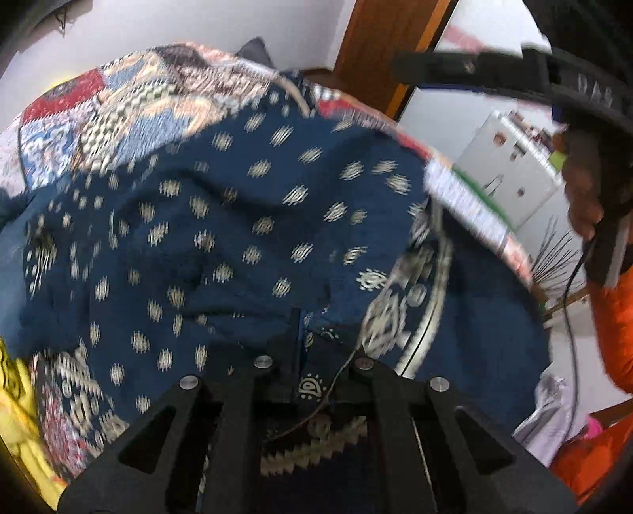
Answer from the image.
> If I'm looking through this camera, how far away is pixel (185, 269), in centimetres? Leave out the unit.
12.0
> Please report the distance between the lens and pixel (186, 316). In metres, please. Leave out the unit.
0.113
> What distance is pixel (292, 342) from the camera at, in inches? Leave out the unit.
3.2
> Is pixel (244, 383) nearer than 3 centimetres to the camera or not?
Nope
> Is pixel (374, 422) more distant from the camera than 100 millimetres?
Nope
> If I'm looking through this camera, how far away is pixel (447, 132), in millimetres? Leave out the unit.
957
